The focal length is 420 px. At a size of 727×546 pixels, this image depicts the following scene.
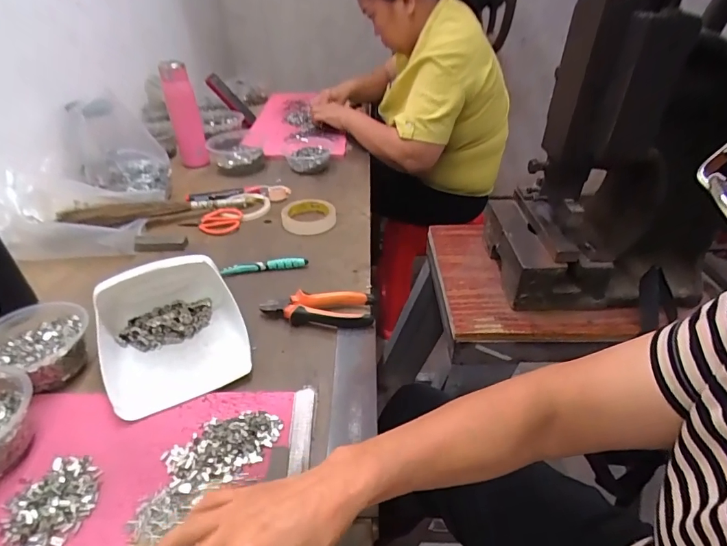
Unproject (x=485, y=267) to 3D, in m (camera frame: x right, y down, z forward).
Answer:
(0.208, -0.010, 0.719)

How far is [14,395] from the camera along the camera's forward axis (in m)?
0.415

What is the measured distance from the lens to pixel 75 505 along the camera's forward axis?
361 mm

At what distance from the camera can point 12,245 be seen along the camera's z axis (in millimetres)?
664

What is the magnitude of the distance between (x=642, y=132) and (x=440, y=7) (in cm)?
73.8

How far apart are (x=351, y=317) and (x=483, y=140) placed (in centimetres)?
75.8

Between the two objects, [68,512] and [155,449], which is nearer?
[68,512]

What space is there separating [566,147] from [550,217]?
150 millimetres

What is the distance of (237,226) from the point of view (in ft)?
2.494

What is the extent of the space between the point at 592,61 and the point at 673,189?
0.701 ft

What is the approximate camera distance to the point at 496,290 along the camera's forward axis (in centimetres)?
66.8

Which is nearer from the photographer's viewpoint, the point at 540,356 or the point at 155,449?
the point at 155,449

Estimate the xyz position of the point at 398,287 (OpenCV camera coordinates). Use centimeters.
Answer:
(12.7, 5.0, 151.2)

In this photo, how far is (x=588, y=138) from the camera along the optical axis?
531 millimetres

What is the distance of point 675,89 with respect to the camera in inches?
18.59

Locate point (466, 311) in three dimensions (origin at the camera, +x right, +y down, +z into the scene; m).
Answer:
(0.153, 0.058, 0.630)

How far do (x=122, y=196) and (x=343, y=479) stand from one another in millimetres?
673

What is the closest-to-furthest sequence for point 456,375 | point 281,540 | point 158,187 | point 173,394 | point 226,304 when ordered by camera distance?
point 281,540 < point 173,394 < point 226,304 < point 456,375 < point 158,187

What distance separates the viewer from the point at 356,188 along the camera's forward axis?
0.891 meters

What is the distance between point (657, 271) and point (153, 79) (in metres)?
1.181

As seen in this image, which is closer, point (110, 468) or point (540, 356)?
point (110, 468)

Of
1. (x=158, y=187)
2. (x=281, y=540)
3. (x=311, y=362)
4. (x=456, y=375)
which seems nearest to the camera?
(x=281, y=540)

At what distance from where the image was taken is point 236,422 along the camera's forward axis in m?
0.419
